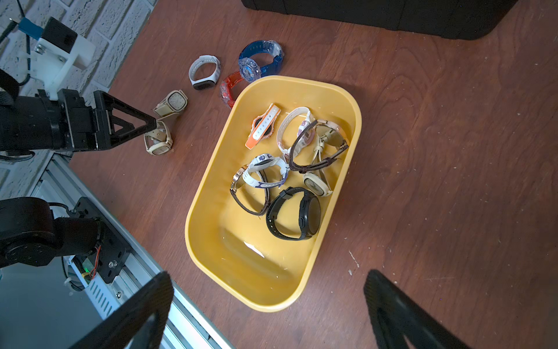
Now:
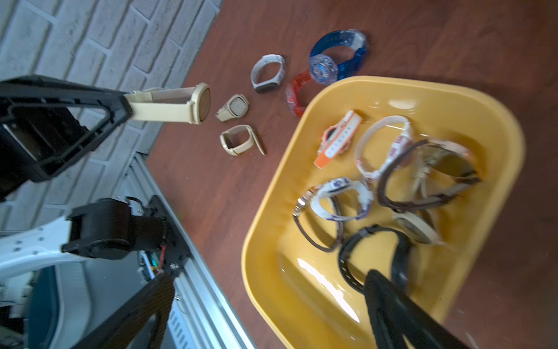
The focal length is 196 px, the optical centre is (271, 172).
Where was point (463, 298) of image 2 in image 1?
[346, 228]
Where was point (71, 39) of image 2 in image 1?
out of view
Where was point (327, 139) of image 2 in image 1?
[255, 126]
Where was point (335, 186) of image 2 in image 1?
[260, 160]
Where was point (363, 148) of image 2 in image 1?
[282, 132]
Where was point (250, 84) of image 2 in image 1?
[189, 81]
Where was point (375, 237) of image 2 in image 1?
[292, 198]
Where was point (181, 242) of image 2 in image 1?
[120, 239]
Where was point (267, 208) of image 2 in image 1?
[206, 185]
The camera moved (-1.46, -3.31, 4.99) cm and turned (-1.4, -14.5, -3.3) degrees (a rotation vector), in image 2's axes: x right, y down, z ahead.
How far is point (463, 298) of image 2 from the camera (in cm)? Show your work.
Match in image 1: (346, 228)
Lens distortion: small, but non-square pixels can throw off triangulation
Estimated depth ≈ 16.7 cm
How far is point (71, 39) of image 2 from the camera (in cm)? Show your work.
Match in image 1: out of view, so can't triangulate
Estimated depth ≈ 41.8 cm
